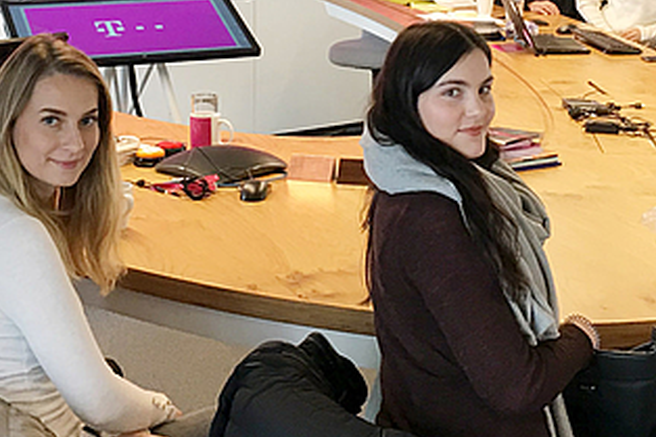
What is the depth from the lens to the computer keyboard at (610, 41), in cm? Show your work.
Opposite edges: (570, 28), (642, 51)
Real size parallel to the image plane ≈ 32.6 cm
Size in pixels = √((642 − 570)² + (51 − 28)²) = 76 px
Focal length ≈ 1450 px
Distance from the camera = focal length × real size / size in pixels = 1450 × 32.6 / 76 = 622.0 cm
